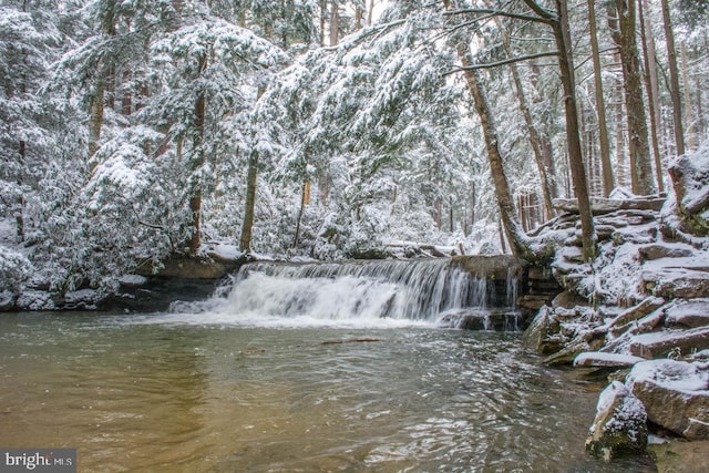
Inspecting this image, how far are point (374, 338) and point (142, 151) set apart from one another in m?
8.38

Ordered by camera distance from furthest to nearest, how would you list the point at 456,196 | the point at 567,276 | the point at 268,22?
1. the point at 456,196
2. the point at 268,22
3. the point at 567,276

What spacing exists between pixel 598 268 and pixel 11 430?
7.36 meters

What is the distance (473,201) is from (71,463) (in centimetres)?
3038

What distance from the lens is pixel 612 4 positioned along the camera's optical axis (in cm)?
1042

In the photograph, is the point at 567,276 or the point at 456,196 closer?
the point at 567,276

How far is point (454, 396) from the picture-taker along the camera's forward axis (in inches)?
158

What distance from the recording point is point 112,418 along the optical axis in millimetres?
3332

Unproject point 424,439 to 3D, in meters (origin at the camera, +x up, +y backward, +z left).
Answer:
(-1.43, -3.00, -0.50)

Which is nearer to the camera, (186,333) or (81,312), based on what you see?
(186,333)

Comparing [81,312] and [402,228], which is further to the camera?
[402,228]

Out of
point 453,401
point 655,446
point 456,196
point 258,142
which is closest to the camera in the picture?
point 655,446

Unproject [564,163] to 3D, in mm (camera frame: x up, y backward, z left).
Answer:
(4064, -23594, -11670)

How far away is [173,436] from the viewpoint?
300cm

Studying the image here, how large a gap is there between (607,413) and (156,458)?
2.90 m

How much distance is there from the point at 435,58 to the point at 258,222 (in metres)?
12.1

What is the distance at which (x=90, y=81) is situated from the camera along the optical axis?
39.6 feet

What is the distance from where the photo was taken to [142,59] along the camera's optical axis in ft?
44.8

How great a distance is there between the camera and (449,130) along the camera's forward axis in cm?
750

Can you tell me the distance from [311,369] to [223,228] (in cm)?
1207

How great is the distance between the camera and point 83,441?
2.89 meters

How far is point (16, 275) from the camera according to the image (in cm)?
1093

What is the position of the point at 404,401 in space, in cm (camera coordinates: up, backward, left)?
(-149, -384, -46)
